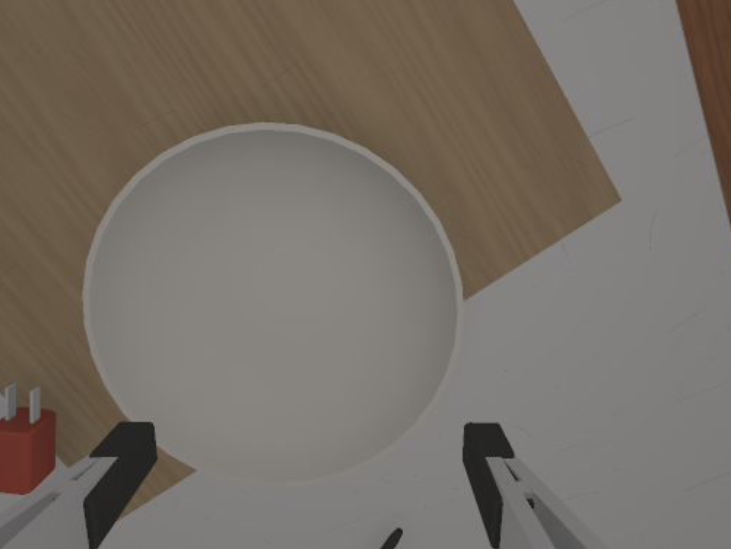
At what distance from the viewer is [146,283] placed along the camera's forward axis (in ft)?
0.819

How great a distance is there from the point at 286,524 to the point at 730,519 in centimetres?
27.3

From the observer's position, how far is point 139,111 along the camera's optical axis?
25.0 centimetres

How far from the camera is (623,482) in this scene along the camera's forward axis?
300 millimetres

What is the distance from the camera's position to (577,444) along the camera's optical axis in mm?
294

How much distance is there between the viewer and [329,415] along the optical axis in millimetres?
268

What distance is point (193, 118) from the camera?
9.90 inches

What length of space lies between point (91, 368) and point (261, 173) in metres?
0.149

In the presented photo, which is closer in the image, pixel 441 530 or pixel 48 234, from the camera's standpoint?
pixel 48 234

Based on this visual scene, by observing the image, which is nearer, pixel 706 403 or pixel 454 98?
pixel 454 98

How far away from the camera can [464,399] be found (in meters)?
0.287

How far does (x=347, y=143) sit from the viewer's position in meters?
0.211

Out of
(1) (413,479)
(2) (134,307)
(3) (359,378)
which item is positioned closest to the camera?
(2) (134,307)

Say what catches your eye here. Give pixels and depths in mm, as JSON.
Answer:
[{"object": "plug", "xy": [24, 444], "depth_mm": 258}, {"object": "bowl", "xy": [273, 304], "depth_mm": 268}]

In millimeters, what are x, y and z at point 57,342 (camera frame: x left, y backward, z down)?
(169, -275, 37)

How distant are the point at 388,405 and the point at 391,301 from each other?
5.4 centimetres

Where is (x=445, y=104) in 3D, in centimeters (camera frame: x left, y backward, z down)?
(-4.1, -25.2, -8.6)

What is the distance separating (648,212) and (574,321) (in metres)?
0.070
